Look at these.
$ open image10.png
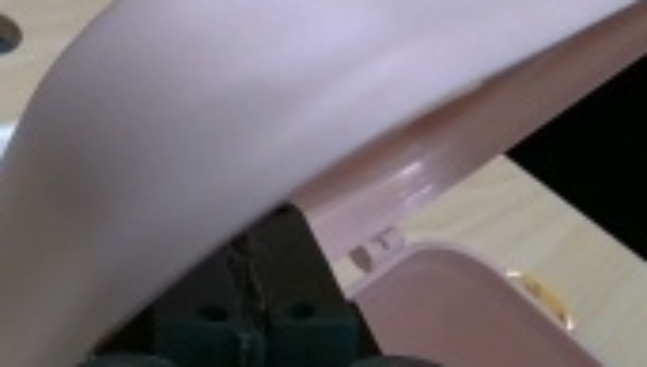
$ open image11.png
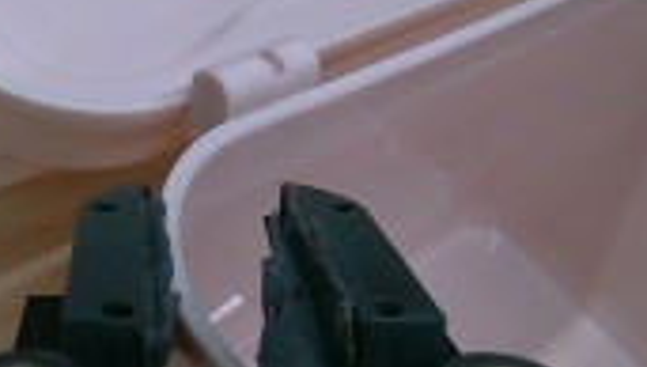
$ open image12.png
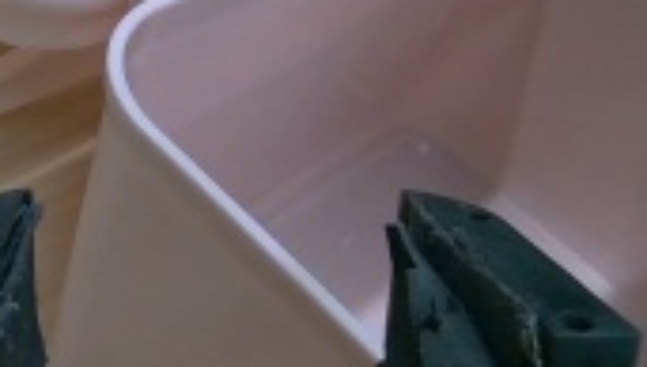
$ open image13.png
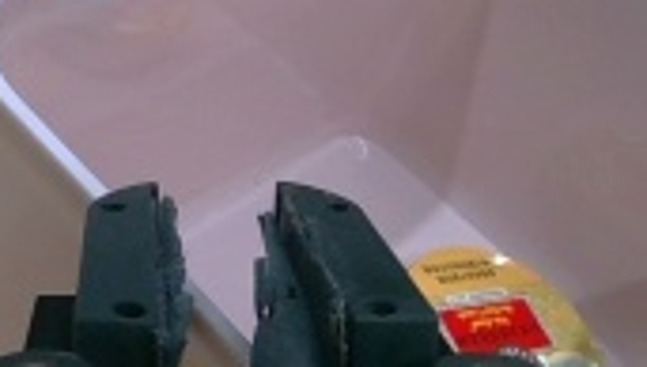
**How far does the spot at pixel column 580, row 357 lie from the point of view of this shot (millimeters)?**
approximately 276 mm

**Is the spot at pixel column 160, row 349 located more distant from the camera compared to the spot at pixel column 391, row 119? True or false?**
false

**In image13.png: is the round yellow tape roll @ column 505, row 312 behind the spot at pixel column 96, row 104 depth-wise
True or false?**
true

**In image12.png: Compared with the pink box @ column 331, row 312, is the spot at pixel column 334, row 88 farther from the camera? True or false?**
true

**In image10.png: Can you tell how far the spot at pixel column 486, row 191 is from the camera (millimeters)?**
approximately 566 mm

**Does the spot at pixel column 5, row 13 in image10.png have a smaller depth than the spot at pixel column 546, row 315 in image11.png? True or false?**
false

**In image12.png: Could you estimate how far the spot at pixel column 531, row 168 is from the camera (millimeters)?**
approximately 345 mm

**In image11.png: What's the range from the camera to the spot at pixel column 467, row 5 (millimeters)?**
approximately 200 mm

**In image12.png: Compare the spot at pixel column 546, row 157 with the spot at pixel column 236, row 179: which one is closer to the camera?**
the spot at pixel column 236, row 179

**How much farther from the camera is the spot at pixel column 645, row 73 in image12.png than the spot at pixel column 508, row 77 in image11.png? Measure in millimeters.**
99 mm

